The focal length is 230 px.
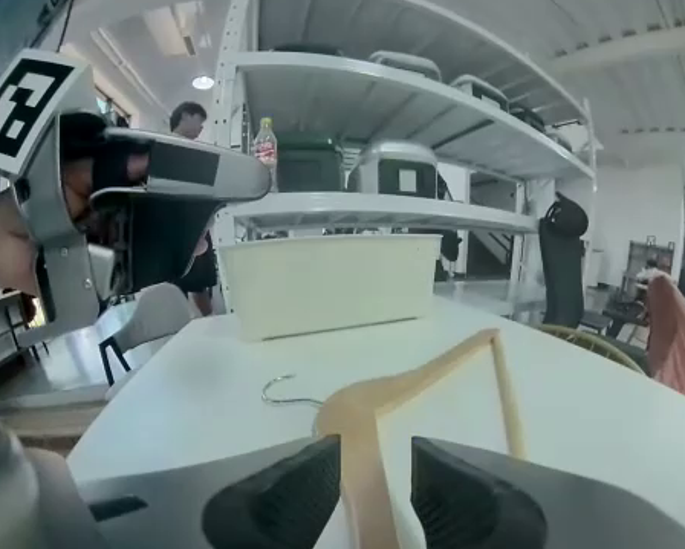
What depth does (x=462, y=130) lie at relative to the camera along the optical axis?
93.6 centimetres

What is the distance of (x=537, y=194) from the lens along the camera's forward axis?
140.1cm

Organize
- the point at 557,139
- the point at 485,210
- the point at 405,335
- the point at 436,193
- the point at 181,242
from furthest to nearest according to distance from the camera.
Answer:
the point at 557,139
the point at 436,193
the point at 485,210
the point at 405,335
the point at 181,242

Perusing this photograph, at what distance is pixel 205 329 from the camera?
0.419 meters

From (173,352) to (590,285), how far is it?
524.5cm

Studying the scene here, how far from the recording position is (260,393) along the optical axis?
205 millimetres

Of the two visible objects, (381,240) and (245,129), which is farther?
(245,129)

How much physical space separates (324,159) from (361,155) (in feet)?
0.730

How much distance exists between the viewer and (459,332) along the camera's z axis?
12.65 inches

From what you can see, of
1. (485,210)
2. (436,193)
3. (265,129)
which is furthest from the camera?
(436,193)

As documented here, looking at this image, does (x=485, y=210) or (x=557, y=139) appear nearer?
(x=485, y=210)

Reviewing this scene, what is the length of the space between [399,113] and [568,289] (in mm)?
1026

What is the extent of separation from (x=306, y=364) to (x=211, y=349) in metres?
0.168

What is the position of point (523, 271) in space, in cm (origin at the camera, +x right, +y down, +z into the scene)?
(146.8, -8.9, 156.7)

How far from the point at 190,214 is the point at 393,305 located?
30.8cm

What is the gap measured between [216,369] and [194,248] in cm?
18.2

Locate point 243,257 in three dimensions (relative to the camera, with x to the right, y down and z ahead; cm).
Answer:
(-13.3, -2.5, 31.2)

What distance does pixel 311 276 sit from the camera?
335mm

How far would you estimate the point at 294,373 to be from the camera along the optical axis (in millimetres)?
241

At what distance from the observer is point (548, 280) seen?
2.278 ft

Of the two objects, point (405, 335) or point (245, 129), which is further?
point (245, 129)

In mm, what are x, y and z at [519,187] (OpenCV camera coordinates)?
(1353, -767, 1521)

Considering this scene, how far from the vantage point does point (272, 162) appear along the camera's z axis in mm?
631
